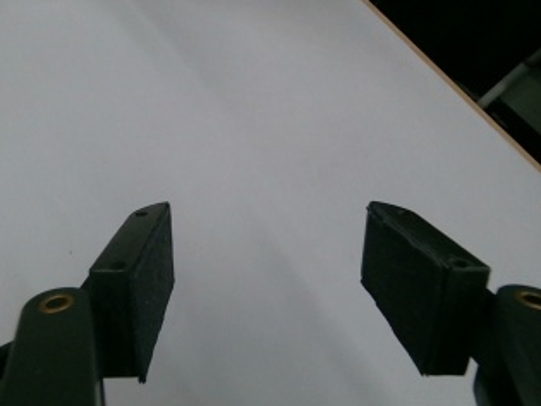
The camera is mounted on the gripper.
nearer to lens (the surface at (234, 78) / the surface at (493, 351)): The surface at (493, 351).
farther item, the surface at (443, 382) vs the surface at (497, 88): The surface at (497, 88).
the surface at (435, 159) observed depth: 31.0 centimeters.
